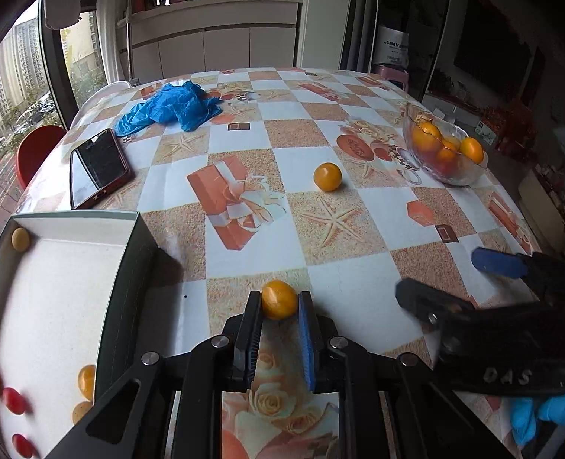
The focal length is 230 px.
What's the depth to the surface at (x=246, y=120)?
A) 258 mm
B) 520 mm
A)
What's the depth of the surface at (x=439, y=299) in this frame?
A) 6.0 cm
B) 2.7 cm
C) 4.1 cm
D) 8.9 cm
D)
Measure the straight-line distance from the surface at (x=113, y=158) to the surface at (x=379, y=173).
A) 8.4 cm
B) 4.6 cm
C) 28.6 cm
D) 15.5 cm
C)
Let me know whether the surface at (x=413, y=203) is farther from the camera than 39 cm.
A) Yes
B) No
B)
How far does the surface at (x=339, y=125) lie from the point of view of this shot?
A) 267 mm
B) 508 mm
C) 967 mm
A)
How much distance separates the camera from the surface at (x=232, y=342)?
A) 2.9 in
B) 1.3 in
A)
